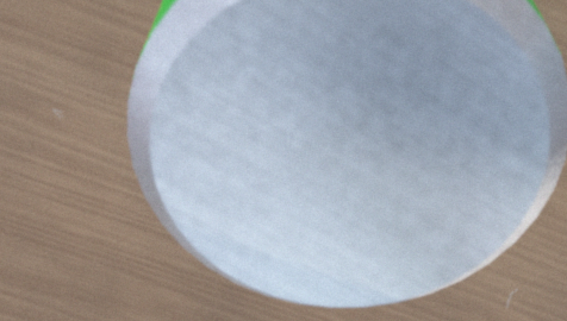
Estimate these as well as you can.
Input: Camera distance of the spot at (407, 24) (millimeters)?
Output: about 108mm
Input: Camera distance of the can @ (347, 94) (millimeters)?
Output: about 115mm
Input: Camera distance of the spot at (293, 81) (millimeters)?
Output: about 114mm
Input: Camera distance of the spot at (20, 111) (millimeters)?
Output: about 260mm
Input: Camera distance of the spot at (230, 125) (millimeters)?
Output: about 118mm
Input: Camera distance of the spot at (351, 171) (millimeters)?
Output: about 122mm
